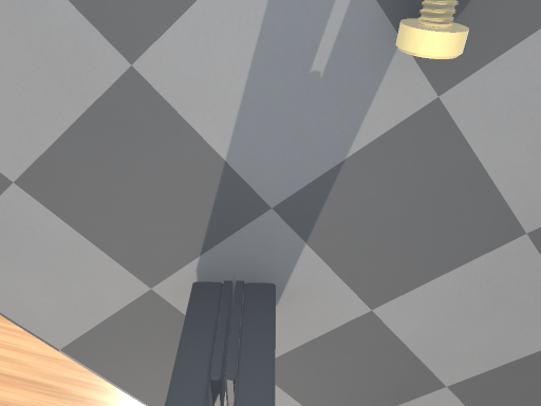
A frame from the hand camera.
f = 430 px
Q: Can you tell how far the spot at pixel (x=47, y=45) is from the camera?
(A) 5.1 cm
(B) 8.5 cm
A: (B) 8.5 cm
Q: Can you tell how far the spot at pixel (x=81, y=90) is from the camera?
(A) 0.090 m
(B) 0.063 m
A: (A) 0.090 m
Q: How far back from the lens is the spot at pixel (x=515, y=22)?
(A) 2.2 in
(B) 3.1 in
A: (B) 3.1 in
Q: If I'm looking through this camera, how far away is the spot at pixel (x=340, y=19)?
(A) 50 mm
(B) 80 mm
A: (B) 80 mm
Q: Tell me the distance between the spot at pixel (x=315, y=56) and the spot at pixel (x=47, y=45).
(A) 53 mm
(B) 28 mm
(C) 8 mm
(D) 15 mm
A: (A) 53 mm
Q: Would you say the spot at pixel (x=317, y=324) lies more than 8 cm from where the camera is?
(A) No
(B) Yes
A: (B) Yes
